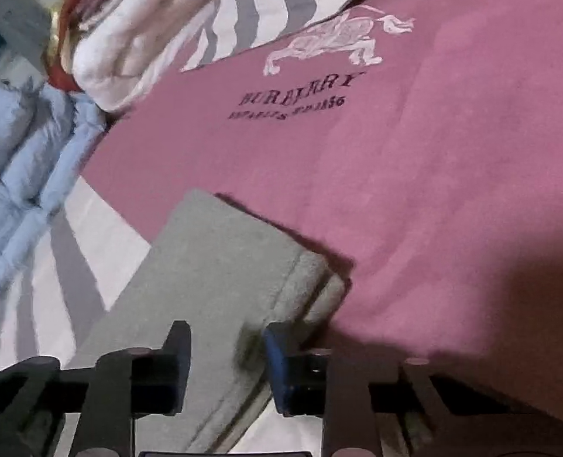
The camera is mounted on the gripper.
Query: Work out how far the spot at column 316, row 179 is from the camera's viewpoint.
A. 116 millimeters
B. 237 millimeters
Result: B
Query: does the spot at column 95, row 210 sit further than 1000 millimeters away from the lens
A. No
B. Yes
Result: A
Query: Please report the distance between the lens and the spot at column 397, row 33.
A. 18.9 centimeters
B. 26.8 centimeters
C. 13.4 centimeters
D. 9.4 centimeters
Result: B
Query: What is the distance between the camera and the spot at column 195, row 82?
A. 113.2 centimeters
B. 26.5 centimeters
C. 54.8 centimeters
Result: C
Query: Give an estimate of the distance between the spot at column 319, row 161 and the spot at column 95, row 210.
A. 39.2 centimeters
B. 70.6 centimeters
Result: A
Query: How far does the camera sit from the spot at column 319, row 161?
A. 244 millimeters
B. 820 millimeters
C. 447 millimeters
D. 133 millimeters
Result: A
